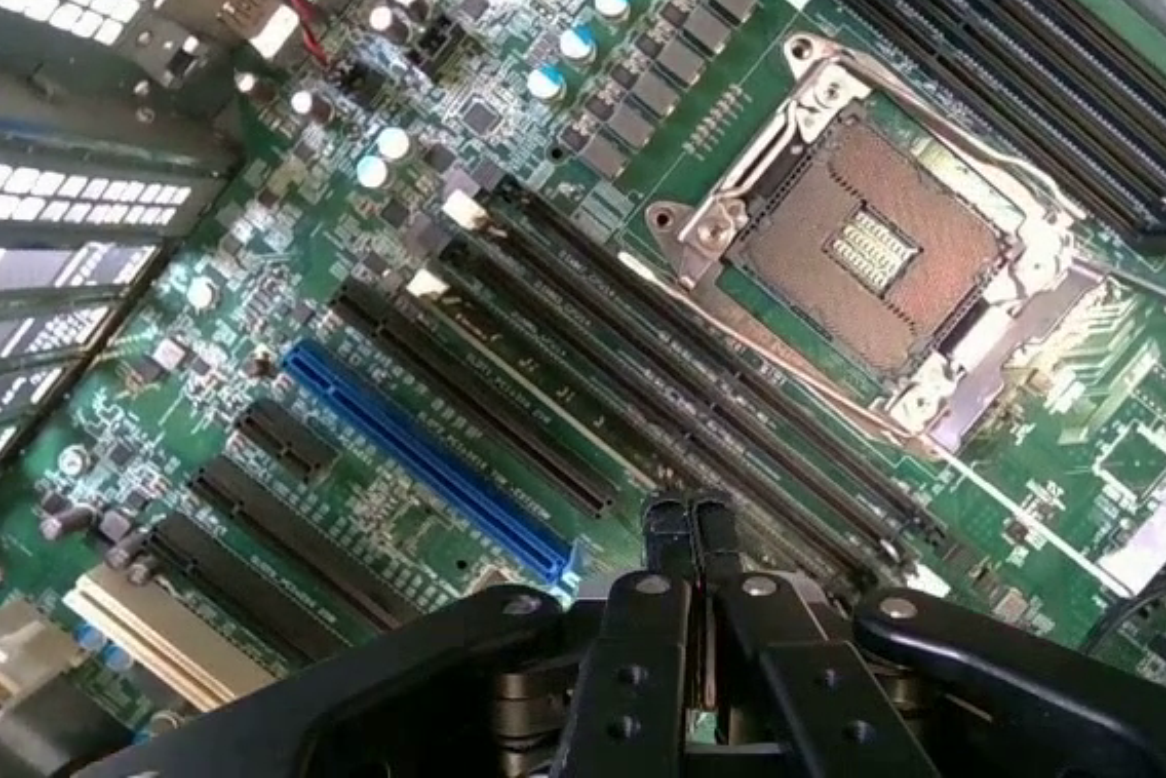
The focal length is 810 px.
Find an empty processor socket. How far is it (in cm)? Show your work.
Location: (875, 237)
Endpoints: (784, 179), (959, 318)
Apparent size = sqrt((959 - 784)^2 + (318 - 179)^2) = 223 px
True size ≈ 5.8 cm
Distance = focal length * true size / apparent size = 810 * 5.8 / 223 = 21.1 cm
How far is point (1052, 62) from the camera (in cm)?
20.2
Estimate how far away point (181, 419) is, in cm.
21.7
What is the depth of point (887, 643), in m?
0.099
